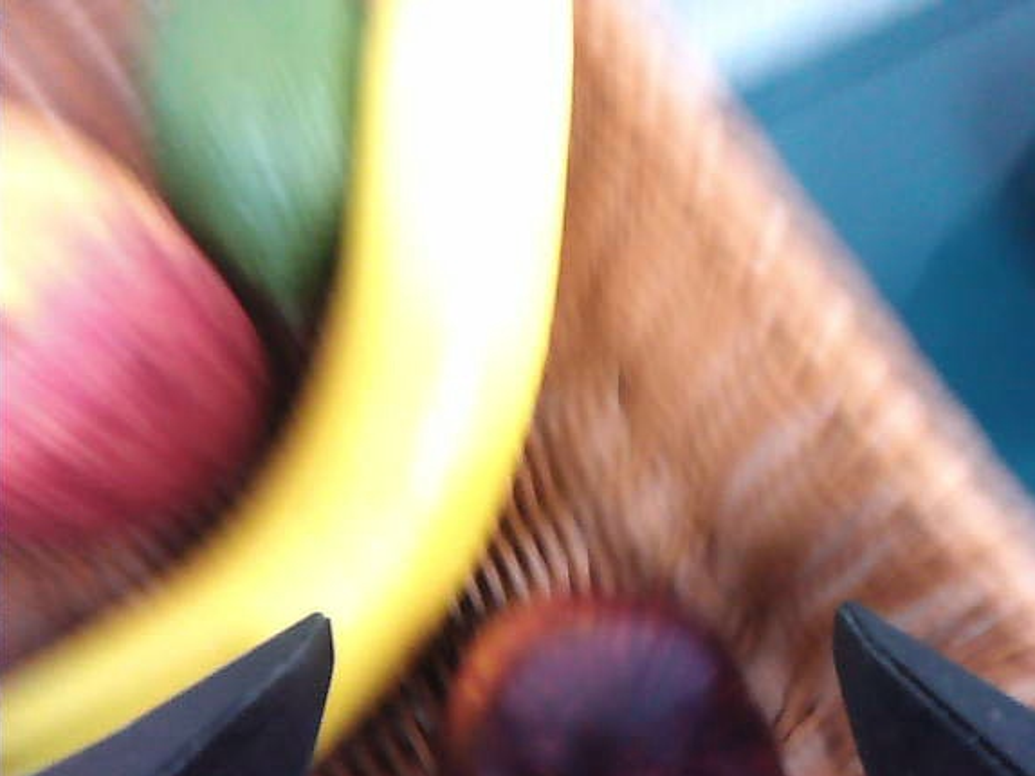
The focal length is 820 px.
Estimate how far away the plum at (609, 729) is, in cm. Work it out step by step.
Physical size ≈ 5.4 cm
Opposite edges: (446, 729), (769, 729)
Size in pixels = 769 − 446 = 323 px
Depth = focal length × physical size ÷ size in pixels = 820 × 5.4 ÷ 323 = 13.7 cm
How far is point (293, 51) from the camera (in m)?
0.170
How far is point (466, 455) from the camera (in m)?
0.154
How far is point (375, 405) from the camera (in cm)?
15.5
